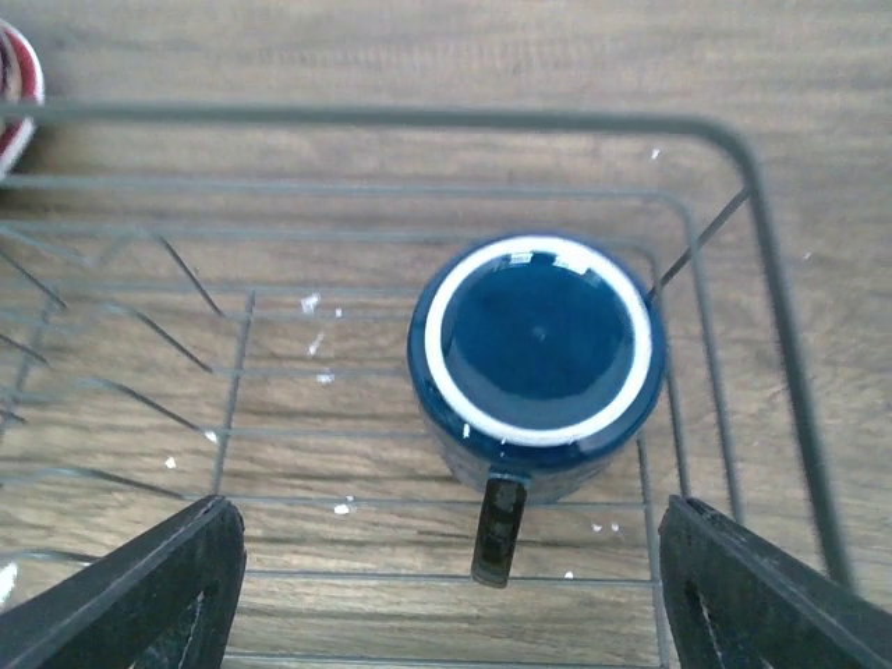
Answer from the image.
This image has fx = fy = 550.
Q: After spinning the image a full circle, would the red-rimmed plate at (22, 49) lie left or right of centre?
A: left
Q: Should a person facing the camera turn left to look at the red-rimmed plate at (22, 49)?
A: no
